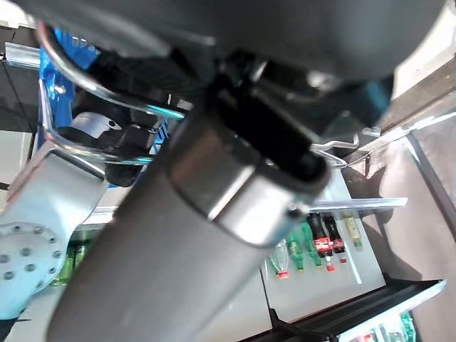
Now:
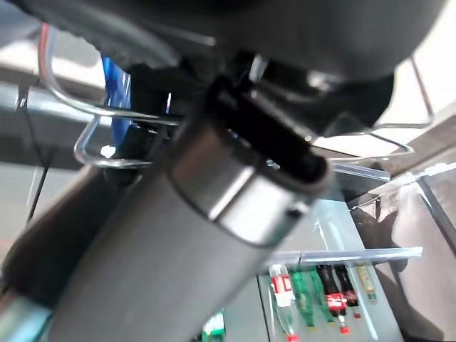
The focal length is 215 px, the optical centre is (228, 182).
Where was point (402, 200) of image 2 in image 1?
[390, 156]
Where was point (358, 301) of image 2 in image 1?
[344, 248]
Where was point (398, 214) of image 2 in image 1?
[386, 170]
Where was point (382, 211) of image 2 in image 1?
[371, 167]
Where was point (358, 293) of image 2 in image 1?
[345, 242]
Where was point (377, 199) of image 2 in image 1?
[367, 157]
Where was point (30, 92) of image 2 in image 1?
[7, 48]
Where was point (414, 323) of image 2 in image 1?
[396, 267]
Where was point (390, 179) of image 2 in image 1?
[380, 134]
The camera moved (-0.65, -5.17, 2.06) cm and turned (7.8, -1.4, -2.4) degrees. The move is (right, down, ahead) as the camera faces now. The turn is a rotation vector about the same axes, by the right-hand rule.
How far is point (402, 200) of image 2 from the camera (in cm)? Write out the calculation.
In image 1: (390, 156)
Lens distortion: small
Corrected for the turn = (390, 156) rotated by (-7.8, 1.4, 2.4) degrees = (398, 192)
Disparity in y = 192 - 200 = -8 px, too small to triangulate
Estimated depth ~ 136.2 cm
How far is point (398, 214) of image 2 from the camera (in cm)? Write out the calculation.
In image 1: (386, 170)
Lens distortion: small
Corrected for the turn = (386, 170) rotated by (-7.8, 1.4, 2.4) degrees = (395, 206)
Disparity in y = 206 - 214 = -8 px, too small to triangulate
Estimated depth ~ 136.9 cm
